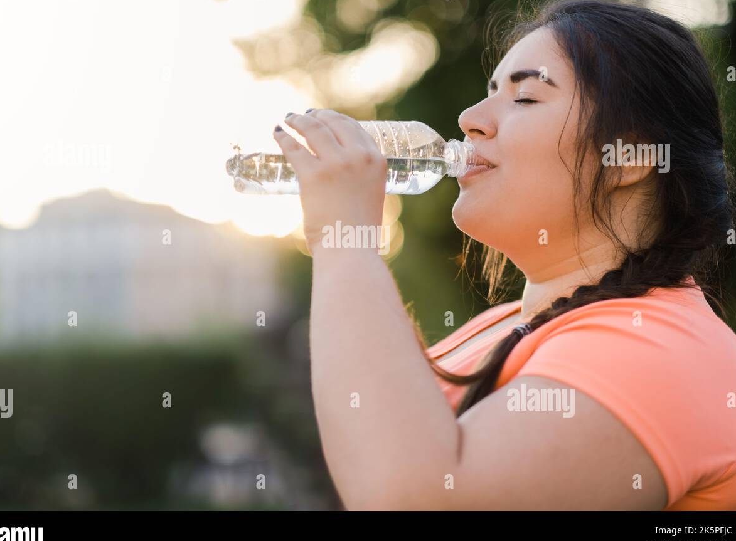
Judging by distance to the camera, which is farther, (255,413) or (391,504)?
(255,413)

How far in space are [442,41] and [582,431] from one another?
20.3 feet

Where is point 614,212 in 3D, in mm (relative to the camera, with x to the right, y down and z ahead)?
(546, -128, 1823)

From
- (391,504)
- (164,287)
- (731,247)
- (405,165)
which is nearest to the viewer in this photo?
(391,504)

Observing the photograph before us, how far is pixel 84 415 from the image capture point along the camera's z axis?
26.4ft

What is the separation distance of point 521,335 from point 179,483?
7.46 m

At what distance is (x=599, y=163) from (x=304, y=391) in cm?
853

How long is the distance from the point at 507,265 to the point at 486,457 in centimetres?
283

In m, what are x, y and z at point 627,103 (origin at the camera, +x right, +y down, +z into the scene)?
(0.57, -0.37, 1.80)

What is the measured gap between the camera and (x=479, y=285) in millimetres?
7055

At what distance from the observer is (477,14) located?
695 cm

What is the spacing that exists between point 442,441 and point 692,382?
0.44 metres

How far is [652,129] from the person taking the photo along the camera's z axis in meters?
1.82

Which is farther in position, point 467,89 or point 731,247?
point 467,89

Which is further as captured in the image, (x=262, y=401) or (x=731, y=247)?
(x=262, y=401)

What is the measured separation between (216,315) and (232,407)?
2.85m

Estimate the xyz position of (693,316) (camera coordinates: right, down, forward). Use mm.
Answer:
(592, 84, 1499)

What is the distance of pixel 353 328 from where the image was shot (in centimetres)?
139

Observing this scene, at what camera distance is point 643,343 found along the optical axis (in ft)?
4.55

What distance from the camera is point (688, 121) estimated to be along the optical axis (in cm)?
188

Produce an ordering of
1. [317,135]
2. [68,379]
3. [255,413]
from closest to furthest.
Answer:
[317,135] < [68,379] < [255,413]

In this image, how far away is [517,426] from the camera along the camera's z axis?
4.30 ft

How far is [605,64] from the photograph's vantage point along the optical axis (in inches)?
71.3
